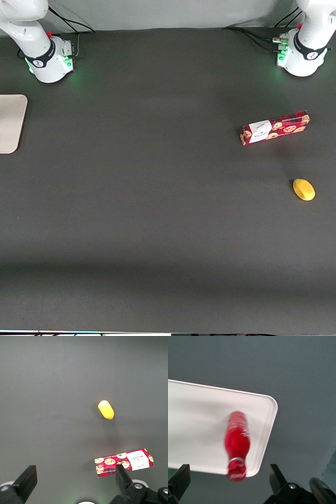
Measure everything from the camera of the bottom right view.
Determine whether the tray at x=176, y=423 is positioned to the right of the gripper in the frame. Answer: No
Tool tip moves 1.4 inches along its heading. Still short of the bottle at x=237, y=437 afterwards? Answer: Yes
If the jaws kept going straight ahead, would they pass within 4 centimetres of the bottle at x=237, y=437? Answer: Yes
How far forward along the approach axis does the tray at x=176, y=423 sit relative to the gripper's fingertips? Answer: 180 millimetres
